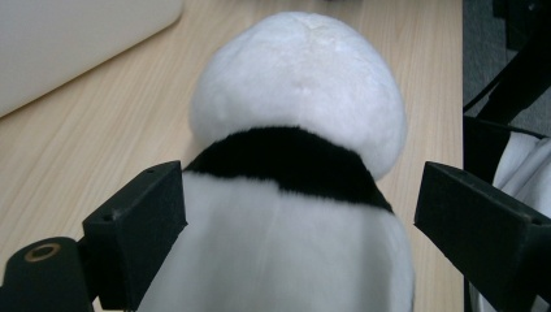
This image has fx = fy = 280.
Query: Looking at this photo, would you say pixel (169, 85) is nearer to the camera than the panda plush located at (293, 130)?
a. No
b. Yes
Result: a.
